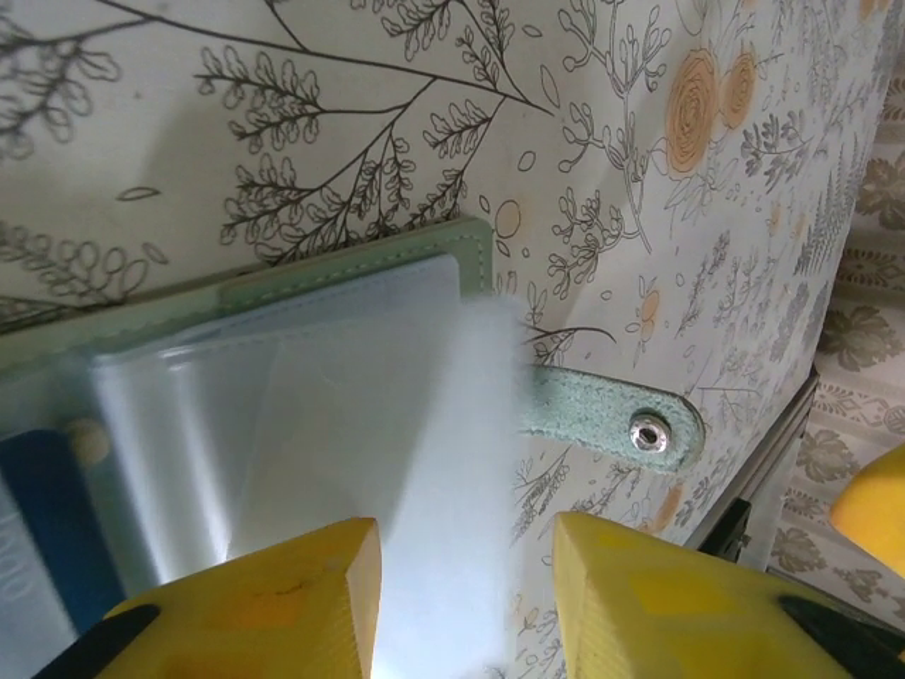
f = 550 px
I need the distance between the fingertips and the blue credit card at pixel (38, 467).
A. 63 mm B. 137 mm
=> A. 63 mm
